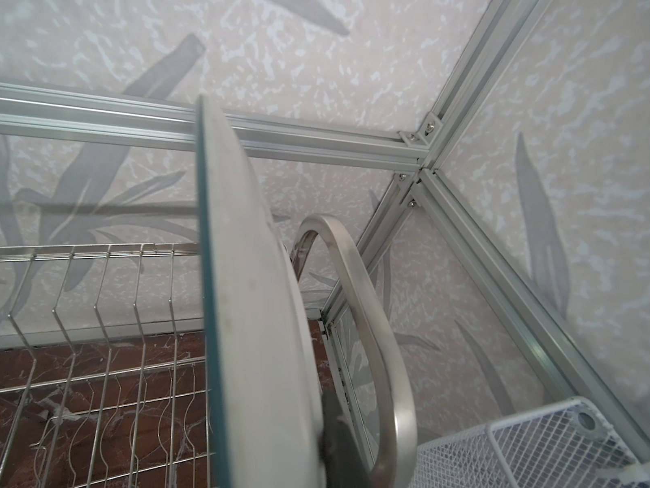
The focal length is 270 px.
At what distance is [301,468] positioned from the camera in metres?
0.06

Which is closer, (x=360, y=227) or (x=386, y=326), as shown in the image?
(x=386, y=326)

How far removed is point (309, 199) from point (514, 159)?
235mm

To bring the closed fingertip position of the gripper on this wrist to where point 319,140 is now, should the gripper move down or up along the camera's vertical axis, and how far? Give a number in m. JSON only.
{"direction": "up", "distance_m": 0.153}

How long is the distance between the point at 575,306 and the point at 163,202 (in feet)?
1.41

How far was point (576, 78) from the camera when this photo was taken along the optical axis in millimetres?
242

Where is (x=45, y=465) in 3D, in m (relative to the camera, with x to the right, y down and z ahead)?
(-0.376, 0.279, 0.332)

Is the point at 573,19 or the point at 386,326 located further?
the point at 573,19

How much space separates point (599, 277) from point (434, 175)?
0.18 meters

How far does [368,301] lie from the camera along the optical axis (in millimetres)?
139

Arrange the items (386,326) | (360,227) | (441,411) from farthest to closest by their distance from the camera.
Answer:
(360,227), (441,411), (386,326)

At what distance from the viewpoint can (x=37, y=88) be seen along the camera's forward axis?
20.4 centimetres

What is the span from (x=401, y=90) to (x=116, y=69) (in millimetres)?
278

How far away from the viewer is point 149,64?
23.0cm

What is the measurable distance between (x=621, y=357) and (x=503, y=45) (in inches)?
10.17

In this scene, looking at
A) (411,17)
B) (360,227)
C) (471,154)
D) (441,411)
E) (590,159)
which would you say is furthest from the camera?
(360,227)

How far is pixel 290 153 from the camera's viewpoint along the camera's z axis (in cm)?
28.8

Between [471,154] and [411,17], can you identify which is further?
[471,154]

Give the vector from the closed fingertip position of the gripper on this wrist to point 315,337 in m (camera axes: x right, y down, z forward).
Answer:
(-0.013, 0.132, 0.479)

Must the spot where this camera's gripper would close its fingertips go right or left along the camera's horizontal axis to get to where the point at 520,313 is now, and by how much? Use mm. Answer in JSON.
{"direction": "right", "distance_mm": 177}

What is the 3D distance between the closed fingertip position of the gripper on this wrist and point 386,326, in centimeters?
5.8

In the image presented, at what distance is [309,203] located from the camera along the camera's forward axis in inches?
15.79

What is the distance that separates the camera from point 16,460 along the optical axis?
0.32 metres

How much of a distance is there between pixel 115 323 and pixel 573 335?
0.62 m

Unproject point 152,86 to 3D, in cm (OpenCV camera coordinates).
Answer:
(-16.0, -13.7, 24.1)

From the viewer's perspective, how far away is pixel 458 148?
0.34 metres

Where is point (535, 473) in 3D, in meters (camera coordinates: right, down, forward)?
(0.184, 0.190, 0.258)
